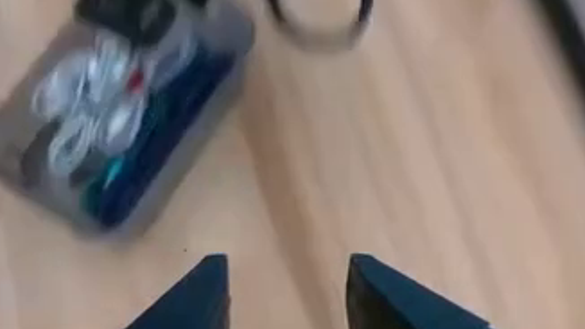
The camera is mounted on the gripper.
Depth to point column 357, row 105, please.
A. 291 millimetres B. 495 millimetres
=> B.
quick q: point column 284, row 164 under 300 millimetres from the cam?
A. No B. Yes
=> A.
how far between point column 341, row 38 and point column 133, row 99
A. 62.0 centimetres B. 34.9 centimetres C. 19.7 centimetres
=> C.
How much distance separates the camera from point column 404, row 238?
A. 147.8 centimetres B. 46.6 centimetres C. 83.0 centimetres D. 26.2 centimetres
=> B.
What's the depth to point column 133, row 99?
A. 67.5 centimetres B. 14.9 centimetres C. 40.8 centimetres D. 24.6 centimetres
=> C.
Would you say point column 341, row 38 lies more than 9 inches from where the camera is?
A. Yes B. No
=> A.
